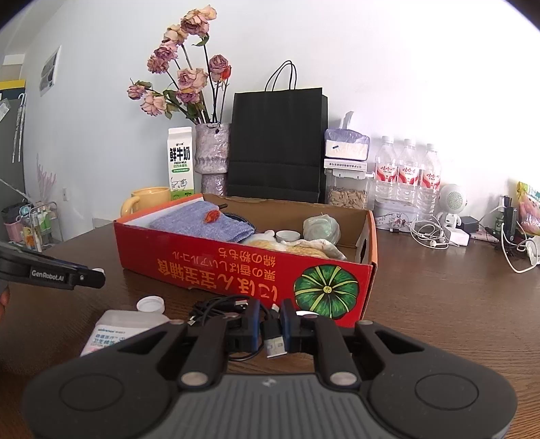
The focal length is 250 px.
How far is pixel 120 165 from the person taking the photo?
39.84 inches

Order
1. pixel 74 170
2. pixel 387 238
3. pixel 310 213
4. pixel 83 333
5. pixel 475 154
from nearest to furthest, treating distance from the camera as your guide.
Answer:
pixel 83 333
pixel 310 213
pixel 387 238
pixel 475 154
pixel 74 170

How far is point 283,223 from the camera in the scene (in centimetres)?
46.1

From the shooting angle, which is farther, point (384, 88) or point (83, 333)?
point (384, 88)

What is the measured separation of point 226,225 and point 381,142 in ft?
1.724

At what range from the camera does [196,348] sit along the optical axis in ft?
0.218

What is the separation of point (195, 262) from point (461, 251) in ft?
1.728

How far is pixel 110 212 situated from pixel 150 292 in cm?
108.6

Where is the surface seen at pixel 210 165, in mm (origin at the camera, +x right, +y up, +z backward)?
(-170, 155, -702)

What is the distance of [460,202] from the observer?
52.6 centimetres

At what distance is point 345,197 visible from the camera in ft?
1.936

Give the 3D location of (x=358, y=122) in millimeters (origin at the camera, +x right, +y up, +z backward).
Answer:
(244, 276, -645)

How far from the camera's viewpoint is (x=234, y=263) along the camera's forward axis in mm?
244

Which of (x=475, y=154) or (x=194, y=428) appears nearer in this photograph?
(x=194, y=428)

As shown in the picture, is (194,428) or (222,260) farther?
(222,260)

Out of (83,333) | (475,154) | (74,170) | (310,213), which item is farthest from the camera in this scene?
(74,170)

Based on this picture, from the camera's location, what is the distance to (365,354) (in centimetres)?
6.9

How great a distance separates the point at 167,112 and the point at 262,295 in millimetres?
637

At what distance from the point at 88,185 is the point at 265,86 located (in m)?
1.113

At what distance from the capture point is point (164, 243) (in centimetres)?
27.1

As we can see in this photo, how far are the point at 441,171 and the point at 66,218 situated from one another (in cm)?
201.4

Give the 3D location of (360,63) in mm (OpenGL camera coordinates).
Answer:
(256, 454, -596)

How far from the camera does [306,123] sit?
1.931 feet
